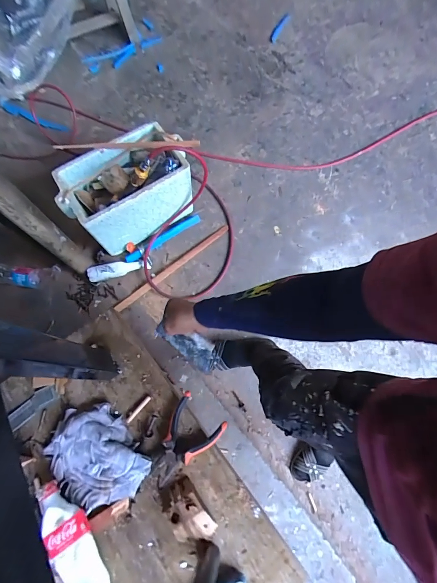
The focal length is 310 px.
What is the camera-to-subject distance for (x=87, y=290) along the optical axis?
3.939ft

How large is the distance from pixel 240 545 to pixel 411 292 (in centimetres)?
52.3

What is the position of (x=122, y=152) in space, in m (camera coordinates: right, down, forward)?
(-0.342, -0.495, 1.096)

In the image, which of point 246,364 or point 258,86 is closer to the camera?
point 246,364

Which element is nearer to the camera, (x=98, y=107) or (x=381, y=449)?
(x=381, y=449)

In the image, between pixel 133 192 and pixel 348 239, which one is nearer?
pixel 133 192

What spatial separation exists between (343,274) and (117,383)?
0.465m

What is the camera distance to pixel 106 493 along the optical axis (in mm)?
537

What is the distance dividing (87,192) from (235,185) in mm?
603

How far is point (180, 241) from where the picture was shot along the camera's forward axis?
126.6cm

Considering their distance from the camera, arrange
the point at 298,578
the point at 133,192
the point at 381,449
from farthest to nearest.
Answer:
1. the point at 133,192
2. the point at 298,578
3. the point at 381,449

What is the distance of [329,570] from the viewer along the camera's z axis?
92.7 cm

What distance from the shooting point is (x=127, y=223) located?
3.623 feet

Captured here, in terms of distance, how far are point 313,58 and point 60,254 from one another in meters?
1.499

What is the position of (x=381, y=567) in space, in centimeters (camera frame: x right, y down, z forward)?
(55.1, 93.3, 104.1)

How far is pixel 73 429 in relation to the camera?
22.08 inches

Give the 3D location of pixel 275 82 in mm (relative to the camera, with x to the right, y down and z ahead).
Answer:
(272, -1004, 1479)

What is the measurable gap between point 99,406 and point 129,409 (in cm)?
5.5

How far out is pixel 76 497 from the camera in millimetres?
538

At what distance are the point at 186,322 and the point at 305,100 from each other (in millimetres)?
1398

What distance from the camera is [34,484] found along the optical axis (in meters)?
0.545

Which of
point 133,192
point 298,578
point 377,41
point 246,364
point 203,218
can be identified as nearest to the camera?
point 298,578

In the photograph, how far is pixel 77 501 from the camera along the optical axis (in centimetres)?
53.7
